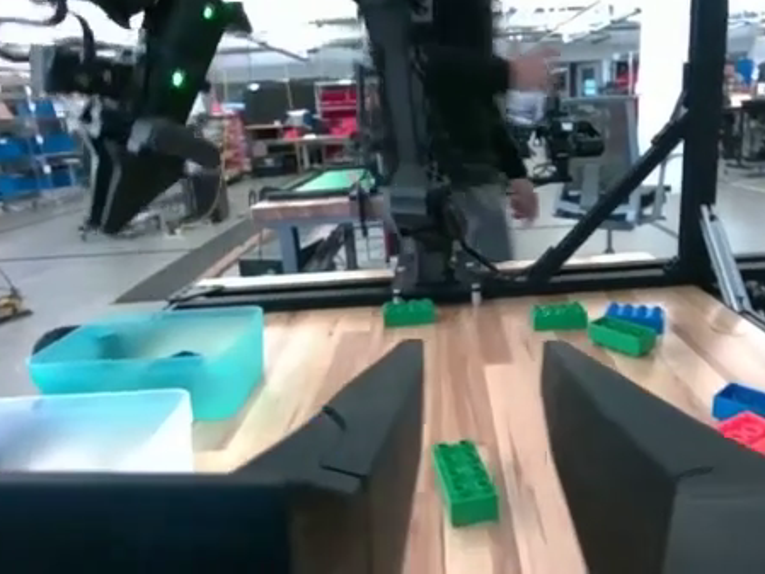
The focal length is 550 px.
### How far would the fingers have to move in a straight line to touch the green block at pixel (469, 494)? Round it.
27 centimeters.

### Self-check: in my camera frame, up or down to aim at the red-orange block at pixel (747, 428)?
Down.

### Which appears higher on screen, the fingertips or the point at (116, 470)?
The fingertips.

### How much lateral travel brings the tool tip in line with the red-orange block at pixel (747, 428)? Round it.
Right 21 centimeters.

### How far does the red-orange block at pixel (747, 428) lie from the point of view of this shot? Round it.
39 centimeters.

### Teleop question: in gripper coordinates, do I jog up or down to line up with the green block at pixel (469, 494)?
Down.

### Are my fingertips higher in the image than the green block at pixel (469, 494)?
Yes.

